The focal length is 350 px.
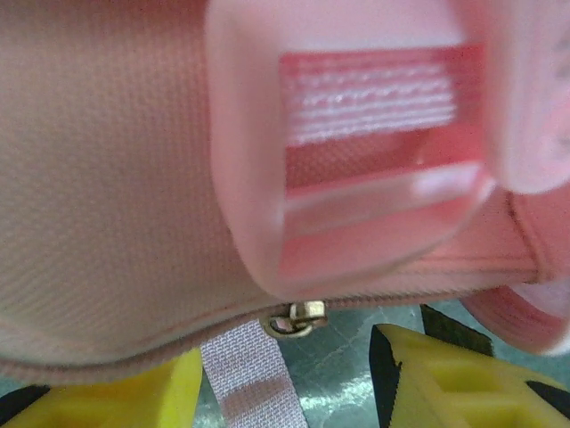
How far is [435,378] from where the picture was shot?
0.07m

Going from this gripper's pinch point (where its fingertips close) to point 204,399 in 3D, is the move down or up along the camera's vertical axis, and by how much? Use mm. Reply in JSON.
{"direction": "down", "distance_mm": 26}

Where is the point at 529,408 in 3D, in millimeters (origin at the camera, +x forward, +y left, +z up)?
(55, -40, -31)

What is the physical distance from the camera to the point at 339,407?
124mm

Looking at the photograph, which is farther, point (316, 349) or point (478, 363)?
point (316, 349)

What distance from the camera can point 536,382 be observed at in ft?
0.20

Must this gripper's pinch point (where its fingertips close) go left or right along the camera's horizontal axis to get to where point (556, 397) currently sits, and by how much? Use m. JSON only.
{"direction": "right", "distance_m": 0.044}

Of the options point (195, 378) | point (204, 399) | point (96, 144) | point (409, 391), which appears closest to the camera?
point (96, 144)

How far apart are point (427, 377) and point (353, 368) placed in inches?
2.57

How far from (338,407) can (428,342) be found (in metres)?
0.06

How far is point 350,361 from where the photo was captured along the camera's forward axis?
12.5cm

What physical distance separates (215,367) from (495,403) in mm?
84

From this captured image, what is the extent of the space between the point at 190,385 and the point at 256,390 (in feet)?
0.13

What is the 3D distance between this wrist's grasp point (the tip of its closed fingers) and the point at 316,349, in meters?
0.04

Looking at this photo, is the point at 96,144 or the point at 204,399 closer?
the point at 96,144

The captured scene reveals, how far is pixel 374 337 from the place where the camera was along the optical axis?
0.09m

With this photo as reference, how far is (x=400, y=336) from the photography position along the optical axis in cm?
8.3

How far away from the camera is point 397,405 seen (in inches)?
2.85

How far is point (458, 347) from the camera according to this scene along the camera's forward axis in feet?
0.25

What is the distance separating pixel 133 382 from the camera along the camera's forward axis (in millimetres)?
65

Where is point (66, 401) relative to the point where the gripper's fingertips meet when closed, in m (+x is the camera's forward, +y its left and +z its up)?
(-0.033, 0.038, 0.002)

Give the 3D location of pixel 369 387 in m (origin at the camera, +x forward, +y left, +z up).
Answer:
(0.124, -0.032, -0.062)

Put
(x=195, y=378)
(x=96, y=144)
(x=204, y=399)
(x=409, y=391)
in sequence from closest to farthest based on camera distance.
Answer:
(x=96, y=144) → (x=409, y=391) → (x=195, y=378) → (x=204, y=399)

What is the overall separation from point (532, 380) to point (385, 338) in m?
0.03

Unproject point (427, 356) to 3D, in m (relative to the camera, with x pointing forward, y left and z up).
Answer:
(0.073, -0.031, -0.030)

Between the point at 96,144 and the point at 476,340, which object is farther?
the point at 476,340

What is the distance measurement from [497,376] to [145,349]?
6.4cm
